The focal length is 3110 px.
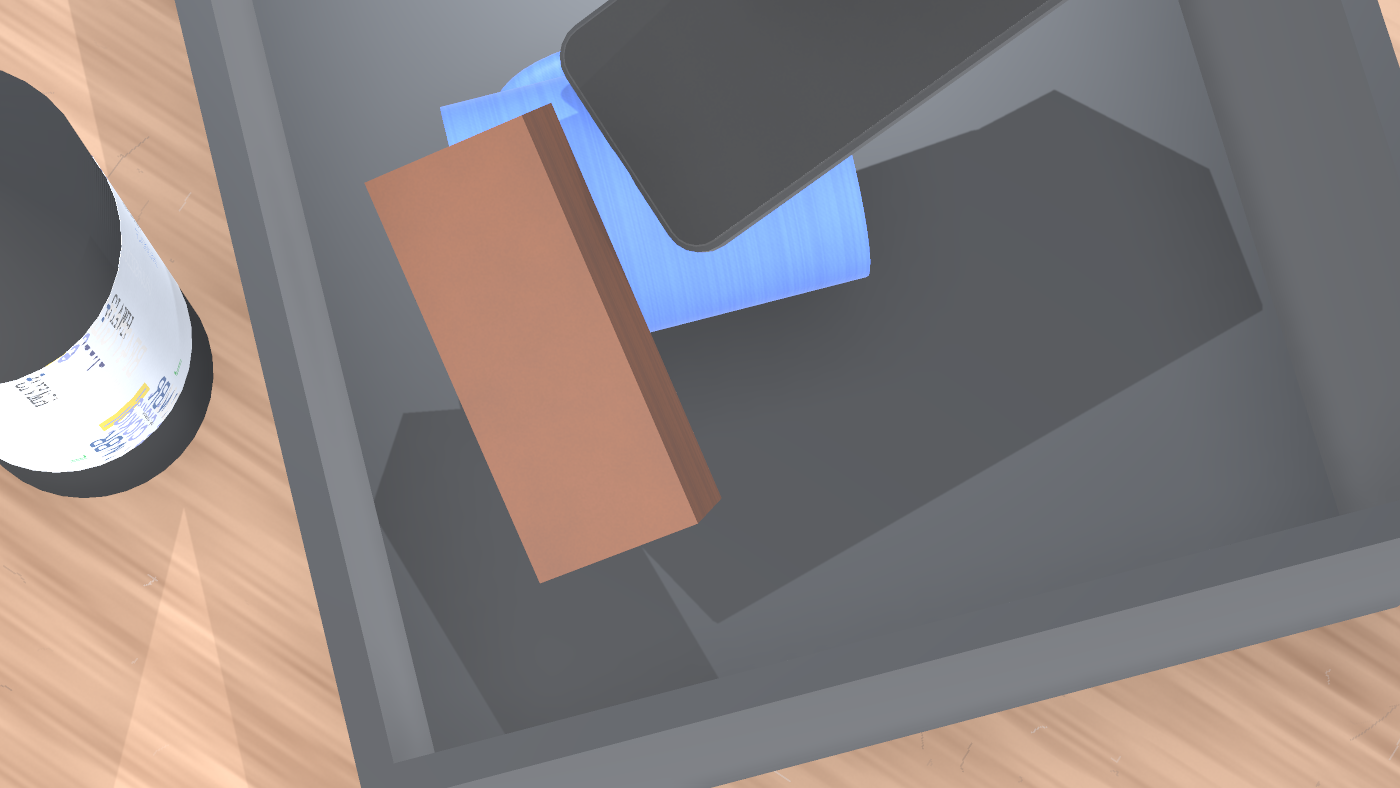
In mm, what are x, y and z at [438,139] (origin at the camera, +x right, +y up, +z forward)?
(-82, 79, 969)

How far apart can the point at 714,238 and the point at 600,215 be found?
0.034 metres

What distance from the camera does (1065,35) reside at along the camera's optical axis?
3.198 feet

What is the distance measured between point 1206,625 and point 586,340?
0.611 feet

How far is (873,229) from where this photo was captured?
37.84 inches

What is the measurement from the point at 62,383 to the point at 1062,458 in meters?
0.306

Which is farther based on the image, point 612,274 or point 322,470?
point 612,274

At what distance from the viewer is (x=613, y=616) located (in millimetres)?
935

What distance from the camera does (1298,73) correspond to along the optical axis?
859mm

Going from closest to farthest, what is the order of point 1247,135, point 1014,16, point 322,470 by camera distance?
point 322,470 < point 1014,16 < point 1247,135

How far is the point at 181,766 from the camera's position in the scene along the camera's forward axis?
3.047 feet

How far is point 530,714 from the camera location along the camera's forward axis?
929 mm

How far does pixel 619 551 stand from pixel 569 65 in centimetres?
14.0

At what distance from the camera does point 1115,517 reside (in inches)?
37.03

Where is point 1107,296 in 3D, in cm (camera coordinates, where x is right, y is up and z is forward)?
(12.5, 3.0, 95.6)

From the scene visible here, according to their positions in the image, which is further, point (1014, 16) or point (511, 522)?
point (511, 522)

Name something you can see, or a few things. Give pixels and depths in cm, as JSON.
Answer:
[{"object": "block", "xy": [545, 344], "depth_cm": 84.6}]

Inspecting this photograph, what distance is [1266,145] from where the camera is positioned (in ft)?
2.999
